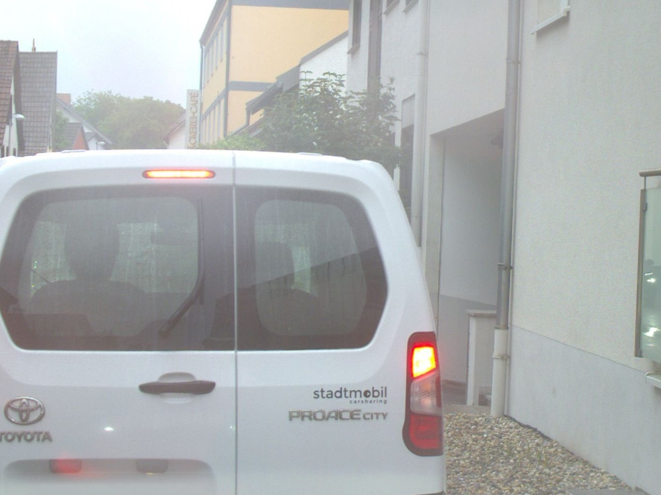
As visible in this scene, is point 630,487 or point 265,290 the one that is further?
point 630,487

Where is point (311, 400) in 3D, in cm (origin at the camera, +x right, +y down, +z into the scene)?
(-6, 50, 551)

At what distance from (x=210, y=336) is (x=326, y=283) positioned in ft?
1.37

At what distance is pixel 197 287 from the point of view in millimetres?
5469

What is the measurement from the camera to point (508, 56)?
597 inches

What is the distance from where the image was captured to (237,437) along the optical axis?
5.48 meters

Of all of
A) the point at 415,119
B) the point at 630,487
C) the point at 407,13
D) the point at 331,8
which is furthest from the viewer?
the point at 331,8

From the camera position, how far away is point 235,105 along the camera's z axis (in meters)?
60.5

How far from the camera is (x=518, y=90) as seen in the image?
14.8m

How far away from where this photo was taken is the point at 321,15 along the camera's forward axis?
2138 inches

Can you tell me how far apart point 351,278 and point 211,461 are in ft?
2.47

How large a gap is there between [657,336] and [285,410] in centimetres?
438

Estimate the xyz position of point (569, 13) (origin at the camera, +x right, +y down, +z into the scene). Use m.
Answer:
(1.86, -1.81, 13.19)

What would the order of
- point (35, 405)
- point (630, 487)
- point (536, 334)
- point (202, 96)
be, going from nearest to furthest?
point (35, 405) → point (630, 487) → point (536, 334) → point (202, 96)

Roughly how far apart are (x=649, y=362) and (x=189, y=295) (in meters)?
4.96

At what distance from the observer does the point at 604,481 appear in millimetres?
10239

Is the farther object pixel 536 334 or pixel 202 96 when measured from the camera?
pixel 202 96

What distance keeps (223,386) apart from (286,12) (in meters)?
49.4

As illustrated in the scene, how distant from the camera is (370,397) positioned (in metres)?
5.56

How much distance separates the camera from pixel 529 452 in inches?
461

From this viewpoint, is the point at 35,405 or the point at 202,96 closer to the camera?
the point at 35,405

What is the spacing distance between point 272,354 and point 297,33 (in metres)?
49.2

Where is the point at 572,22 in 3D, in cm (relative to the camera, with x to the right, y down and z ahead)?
(188, -174, 1315)
